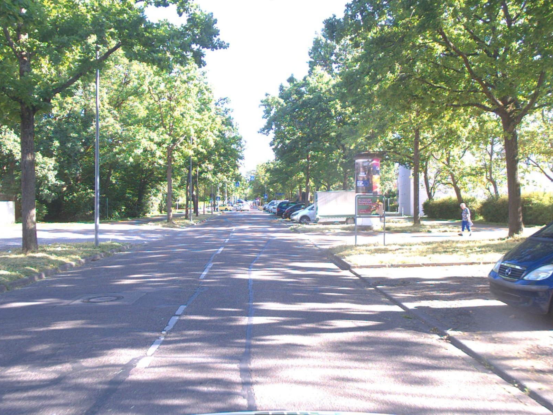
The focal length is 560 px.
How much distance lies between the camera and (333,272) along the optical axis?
1317 centimetres

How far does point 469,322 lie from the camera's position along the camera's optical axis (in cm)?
752

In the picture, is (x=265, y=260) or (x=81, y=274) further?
(x=265, y=260)

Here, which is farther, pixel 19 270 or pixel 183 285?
pixel 19 270

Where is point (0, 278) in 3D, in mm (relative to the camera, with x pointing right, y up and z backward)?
(-5867, -1439, -11797)

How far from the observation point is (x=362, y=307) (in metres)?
8.75

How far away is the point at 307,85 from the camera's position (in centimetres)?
4833

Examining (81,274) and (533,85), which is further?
(533,85)

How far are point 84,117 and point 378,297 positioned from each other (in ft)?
130

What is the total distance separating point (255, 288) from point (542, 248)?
504 centimetres

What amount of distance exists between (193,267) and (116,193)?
143ft

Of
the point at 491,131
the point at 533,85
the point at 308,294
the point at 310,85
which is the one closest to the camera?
the point at 308,294

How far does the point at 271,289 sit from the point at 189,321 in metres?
3.17

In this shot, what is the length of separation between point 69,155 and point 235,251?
94.9ft

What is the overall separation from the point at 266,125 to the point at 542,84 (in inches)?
1210

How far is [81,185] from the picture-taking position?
49.4 m

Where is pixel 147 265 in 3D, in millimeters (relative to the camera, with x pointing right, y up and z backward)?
(-3421, -1468, -14764)

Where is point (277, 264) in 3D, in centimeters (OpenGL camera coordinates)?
(1, -142, -1472)

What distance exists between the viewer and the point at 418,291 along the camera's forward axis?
34.0 feet

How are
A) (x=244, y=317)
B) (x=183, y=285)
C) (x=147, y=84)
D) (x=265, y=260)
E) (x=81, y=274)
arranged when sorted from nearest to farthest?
(x=244, y=317)
(x=183, y=285)
(x=81, y=274)
(x=265, y=260)
(x=147, y=84)

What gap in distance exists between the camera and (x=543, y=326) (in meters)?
7.16

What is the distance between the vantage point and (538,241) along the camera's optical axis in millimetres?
7990

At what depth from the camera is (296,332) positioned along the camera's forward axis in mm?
6912
